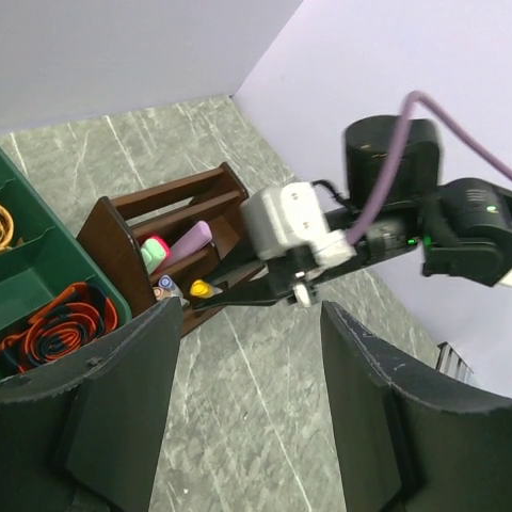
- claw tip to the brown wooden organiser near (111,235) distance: 27 cm
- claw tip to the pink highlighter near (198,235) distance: 30 cm
